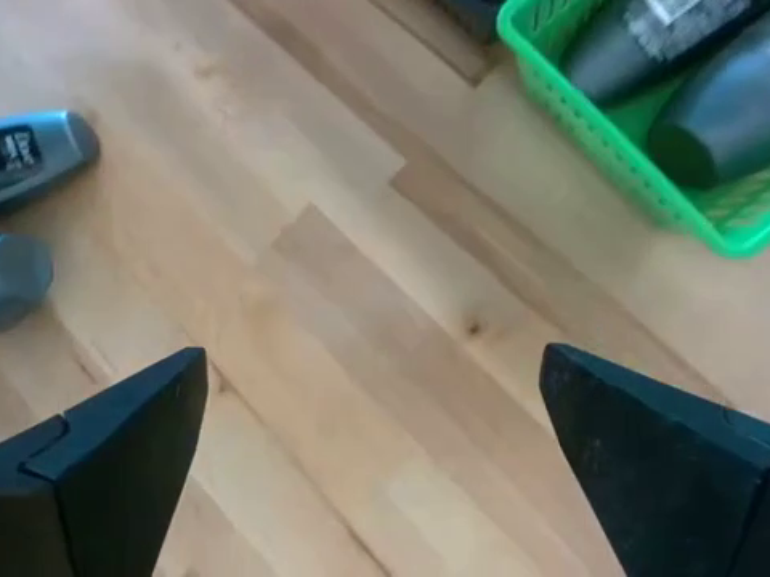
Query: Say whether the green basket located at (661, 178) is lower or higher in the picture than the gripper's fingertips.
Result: The green basket located at (661, 178) is higher in the picture.
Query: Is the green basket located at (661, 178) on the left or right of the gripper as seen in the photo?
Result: Looks like right.
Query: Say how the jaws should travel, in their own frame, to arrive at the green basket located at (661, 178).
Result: Move 9.1 centimeters right, 3.0 centimeters up and 6.9 centimeters forward.
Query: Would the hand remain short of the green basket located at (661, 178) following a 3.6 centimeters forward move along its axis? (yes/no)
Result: yes
